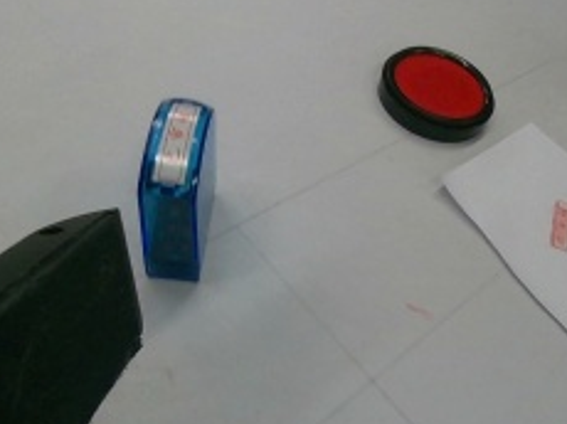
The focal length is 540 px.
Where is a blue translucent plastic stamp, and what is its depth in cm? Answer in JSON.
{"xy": [178, 168], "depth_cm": 18.0}
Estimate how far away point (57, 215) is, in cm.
21.9
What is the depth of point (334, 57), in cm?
31.9
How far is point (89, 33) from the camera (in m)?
0.279
